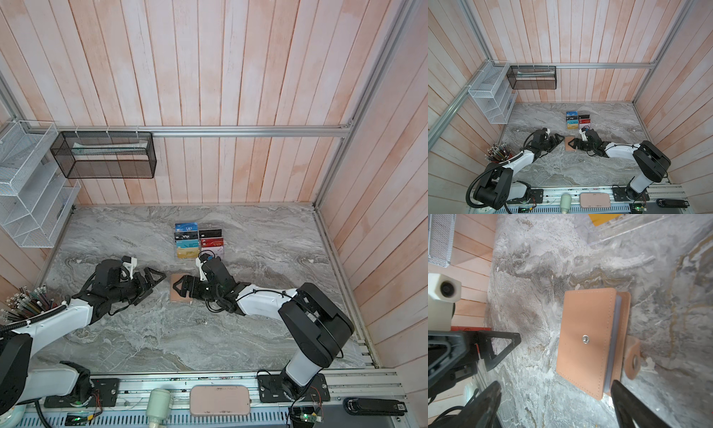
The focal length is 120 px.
Give me the range from the camera to the surface at column 588, row 388.
(A) 49 centimeters (B) 13 centimeters (C) 25 centimeters
Answer:
B
Distance, the card holder at pixel column 586, row 341 to the surface at column 588, row 388?
(A) 3 centimeters (B) 5 centimeters (C) 2 centimeters
Answer:
B
Distance of the card holder at pixel column 586, row 341 from the lens?
(A) 25 centimeters (B) 14 centimeters
Answer:
B
Find out if the surface at column 521, row 271 is farther than 12 centimeters from the camera
(A) Yes (B) No
Answer:
A
Which of the surface at column 659, row 356 or the surface at column 561, row 257 is the shorter distance from the camera?
(A) the surface at column 659, row 356 (B) the surface at column 561, row 257
Answer:
A
